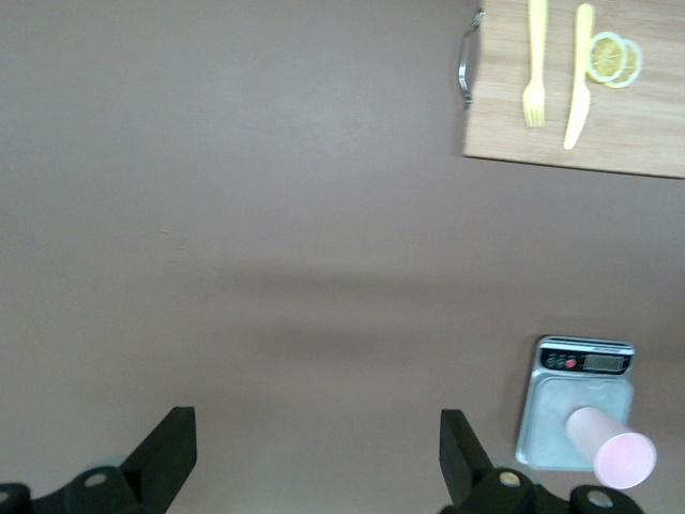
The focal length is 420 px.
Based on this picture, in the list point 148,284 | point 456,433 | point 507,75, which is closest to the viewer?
point 456,433

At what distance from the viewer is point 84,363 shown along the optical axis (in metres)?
0.567

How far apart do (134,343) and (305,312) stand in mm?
239

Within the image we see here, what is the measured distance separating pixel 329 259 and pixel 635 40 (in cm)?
47.6

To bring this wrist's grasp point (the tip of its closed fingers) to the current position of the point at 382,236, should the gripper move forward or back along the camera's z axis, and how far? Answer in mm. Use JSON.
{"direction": "forward", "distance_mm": 394}

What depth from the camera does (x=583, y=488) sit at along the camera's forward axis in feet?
0.324

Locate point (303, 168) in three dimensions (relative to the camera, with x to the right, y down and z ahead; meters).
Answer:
(-0.055, -0.120, 0.535)

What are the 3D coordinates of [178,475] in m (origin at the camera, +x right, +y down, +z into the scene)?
(-0.055, 0.070, 0.134)

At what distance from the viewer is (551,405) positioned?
0.586 m

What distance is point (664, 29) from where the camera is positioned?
517 mm

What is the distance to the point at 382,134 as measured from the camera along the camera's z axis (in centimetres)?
53.3

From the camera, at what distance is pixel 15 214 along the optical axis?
525mm

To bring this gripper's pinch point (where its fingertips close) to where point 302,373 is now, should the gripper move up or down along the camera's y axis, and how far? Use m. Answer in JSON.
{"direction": "down", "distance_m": 0.096}

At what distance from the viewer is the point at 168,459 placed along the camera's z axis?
0.128m

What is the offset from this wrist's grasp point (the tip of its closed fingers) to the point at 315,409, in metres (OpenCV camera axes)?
(-0.034, 0.152, 0.436)

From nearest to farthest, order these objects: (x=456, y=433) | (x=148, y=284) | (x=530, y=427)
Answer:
(x=456, y=433)
(x=148, y=284)
(x=530, y=427)

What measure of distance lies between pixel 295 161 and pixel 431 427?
43.1 cm

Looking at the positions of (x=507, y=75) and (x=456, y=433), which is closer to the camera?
(x=456, y=433)

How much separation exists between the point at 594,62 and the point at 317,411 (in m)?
0.592

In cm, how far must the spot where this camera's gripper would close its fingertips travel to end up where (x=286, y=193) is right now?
41.0

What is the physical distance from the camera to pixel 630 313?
600mm

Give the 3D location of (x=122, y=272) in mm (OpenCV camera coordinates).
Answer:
(-296, 14, 547)

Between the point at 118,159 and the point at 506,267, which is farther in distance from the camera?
the point at 506,267

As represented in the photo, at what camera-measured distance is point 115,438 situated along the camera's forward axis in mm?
591

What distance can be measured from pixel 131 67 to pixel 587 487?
589 mm

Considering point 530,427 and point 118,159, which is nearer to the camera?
point 118,159

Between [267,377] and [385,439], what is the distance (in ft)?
0.659
